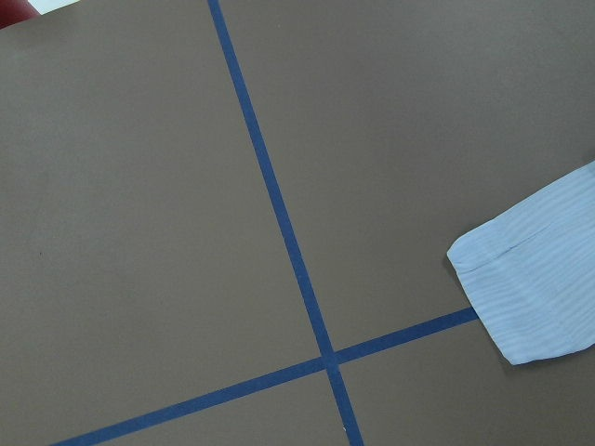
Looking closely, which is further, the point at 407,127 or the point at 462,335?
the point at 407,127

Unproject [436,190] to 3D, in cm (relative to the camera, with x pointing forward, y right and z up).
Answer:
(35.0, 11.2, 2.9)

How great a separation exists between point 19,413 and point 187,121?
27.5 cm

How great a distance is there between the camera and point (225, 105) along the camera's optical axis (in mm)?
384

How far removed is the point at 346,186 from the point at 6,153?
1.016 feet

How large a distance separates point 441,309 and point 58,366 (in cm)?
30.7

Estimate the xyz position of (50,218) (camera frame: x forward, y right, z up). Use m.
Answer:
(0.376, -0.215, 0.006)

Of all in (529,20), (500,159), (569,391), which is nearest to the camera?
(569,391)

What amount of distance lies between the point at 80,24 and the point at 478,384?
0.474 metres

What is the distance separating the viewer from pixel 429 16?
384 millimetres

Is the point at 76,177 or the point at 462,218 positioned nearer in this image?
the point at 462,218

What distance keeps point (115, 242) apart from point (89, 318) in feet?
0.212

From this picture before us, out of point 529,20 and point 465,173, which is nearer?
point 465,173

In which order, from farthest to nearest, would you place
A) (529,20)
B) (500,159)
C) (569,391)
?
(529,20)
(500,159)
(569,391)

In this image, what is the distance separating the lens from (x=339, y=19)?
0.391 metres

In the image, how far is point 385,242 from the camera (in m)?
0.345

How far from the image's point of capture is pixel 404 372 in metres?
0.323

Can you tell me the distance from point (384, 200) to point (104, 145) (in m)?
0.251

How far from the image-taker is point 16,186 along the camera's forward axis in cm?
38.5

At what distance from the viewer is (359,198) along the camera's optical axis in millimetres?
355

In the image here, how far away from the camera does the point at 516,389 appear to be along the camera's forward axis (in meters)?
0.314

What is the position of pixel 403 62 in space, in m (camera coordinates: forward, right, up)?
(0.377, 0.092, 0.142)

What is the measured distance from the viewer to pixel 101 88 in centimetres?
39.9
